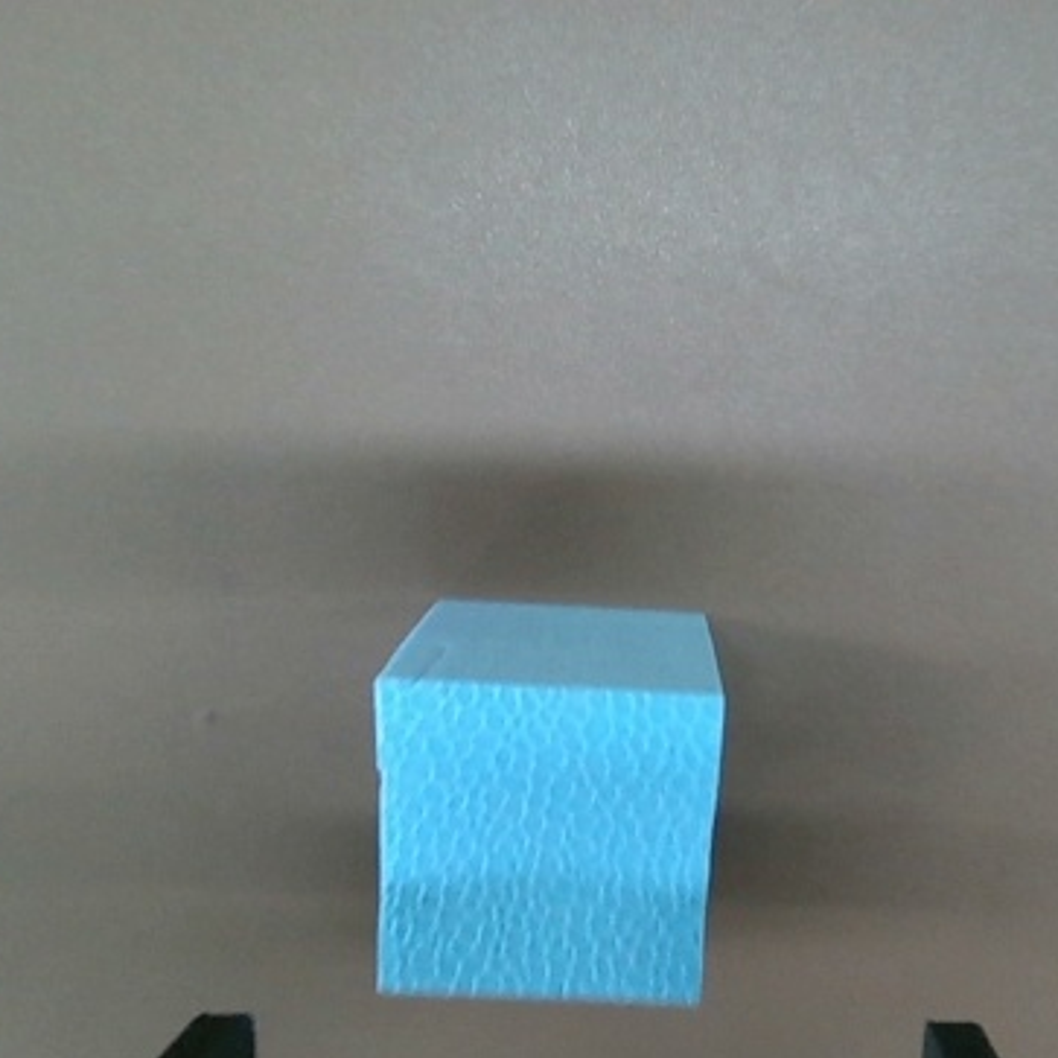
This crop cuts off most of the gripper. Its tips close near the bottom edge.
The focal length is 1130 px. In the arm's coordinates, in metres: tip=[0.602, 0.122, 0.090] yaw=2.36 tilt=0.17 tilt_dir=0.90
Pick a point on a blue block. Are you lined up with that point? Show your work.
Blue block: pixel (546, 805)
Going straight down, the gripper lands at: (604, 889)
Gap right in the image ≈ -0.010 m
Gap up in the image ≈ 0.016 m
Image right, in the arm's axes = (cos(yaw), sin(yaw)) = (cos(2.36), sin(2.36)) = (-0.710, 0.704)
Image up, in the arm's axes = (-sin(yaw), cos(yaw)) = (-0.704, -0.710)
Move = gap right * image right + gap up * image up = -0.010 * (-0.710, 0.704) + 0.016 * (-0.704, -0.710) = (-0.004, -0.018) m
New position = tip + move = (0.602, 0.122) + (-0.004, -0.018) = (0.598, 0.104) m
Length of the move = sqrt((-0.004)^2 + (-0.018)^2) = 0.018 m
Lined up (within 0.02 m)? 0.018 < 0.02, so yes
